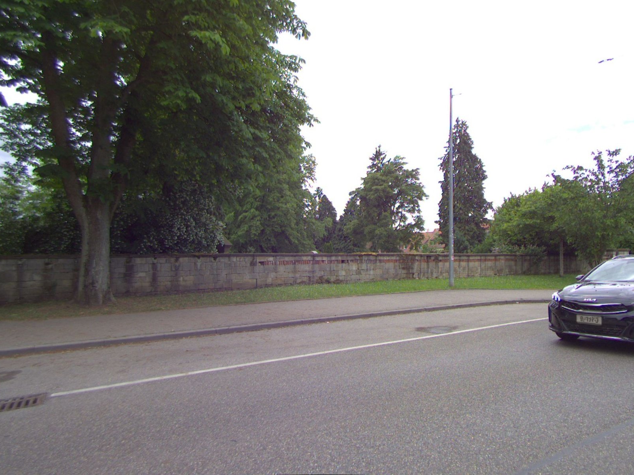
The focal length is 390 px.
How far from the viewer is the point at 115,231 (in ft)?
43.7

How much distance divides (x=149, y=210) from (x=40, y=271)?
11.6 ft

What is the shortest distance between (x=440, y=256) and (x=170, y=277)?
45.6 ft

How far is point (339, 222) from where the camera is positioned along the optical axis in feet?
229

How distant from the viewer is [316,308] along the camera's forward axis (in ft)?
33.8

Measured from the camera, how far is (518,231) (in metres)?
24.3

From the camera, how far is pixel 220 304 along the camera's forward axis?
1069 cm

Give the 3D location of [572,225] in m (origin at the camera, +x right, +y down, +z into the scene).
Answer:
(12.61, -0.57, 18.95)

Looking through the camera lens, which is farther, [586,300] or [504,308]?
[504,308]

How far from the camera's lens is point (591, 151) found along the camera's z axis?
1837 centimetres

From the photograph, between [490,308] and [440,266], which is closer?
[490,308]

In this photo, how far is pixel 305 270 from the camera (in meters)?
16.3

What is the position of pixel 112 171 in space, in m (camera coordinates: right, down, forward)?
(-6.21, -1.92, 12.04)

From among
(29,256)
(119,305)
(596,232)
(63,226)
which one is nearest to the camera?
(119,305)

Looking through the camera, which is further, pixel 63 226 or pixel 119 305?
pixel 63 226

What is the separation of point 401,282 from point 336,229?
52829 millimetres

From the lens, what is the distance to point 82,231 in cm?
1068

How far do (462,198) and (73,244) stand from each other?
48.5 m

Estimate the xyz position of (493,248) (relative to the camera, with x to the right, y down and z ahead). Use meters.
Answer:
(12.42, 0.74, 27.19)

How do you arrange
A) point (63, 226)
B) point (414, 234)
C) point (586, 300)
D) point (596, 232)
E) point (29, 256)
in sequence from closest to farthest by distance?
1. point (586, 300)
2. point (29, 256)
3. point (63, 226)
4. point (596, 232)
5. point (414, 234)

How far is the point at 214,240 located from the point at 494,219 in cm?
2227

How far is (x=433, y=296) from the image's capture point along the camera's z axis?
41.4 feet

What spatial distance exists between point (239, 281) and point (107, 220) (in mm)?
4785
